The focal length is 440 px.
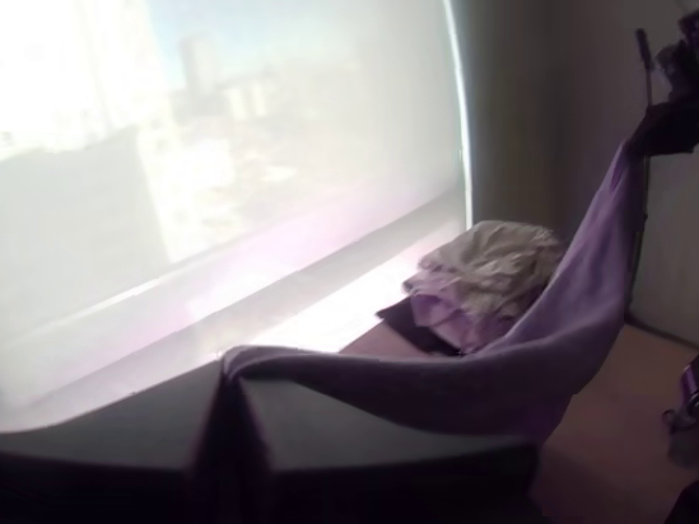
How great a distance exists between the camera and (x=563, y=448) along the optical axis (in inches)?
23.19

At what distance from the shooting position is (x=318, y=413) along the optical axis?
0.066 m

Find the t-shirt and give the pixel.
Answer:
(461, 389)

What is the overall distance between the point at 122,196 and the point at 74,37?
26.9 centimetres

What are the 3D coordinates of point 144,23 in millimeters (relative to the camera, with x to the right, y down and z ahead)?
(-301, -386, 567)

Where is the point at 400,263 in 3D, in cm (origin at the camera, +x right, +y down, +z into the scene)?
(13.7, 0.5, 116.8)

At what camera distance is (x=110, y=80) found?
55.3 cm

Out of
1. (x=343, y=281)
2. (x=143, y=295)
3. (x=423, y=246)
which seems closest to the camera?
(x=143, y=295)

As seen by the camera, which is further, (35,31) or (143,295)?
(143,295)

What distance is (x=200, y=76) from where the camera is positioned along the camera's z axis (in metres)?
0.662

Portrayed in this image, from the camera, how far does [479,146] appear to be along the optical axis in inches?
51.38

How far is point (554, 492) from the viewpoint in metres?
0.520

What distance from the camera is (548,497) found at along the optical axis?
0.515 metres

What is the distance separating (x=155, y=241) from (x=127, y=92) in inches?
9.90

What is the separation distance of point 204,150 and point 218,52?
0.585 ft

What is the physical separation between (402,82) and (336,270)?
19.53 inches

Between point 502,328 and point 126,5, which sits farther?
point 502,328

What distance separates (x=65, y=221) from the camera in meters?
0.553
